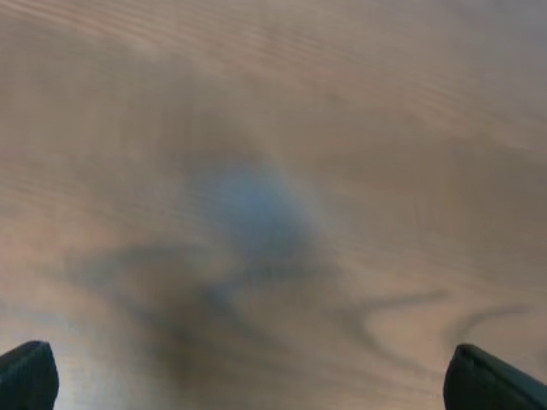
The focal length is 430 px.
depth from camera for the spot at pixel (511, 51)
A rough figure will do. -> I'd say 56 cm.
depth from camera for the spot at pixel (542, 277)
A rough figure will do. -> I'd say 42 cm.
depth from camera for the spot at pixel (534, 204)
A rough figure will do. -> I'd say 46 cm.
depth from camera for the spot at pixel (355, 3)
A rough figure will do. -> I'd say 52 cm.
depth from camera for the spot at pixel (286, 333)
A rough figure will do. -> I'd say 32 cm.
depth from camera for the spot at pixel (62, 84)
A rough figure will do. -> I'd say 36 cm.
